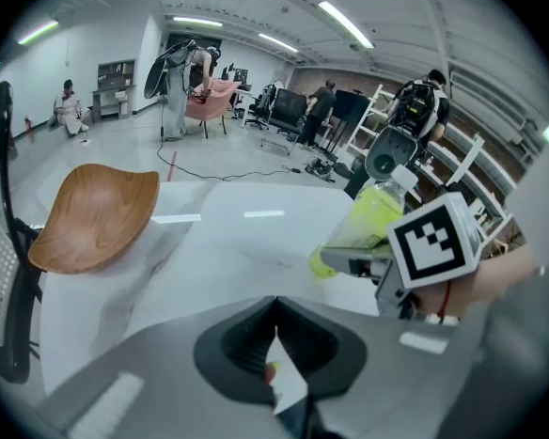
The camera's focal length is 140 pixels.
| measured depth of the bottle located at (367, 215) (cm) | 15.6 |
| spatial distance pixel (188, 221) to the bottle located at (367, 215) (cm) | 30.5 |
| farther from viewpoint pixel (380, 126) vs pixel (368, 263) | pixel (380, 126) |
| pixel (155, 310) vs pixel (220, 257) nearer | pixel (155, 310) |
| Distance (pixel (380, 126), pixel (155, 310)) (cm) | 393.1 |
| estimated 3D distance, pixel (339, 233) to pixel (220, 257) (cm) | 20.0 |
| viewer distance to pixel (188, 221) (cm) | 26.0 |
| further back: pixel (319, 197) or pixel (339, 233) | pixel (319, 197) |
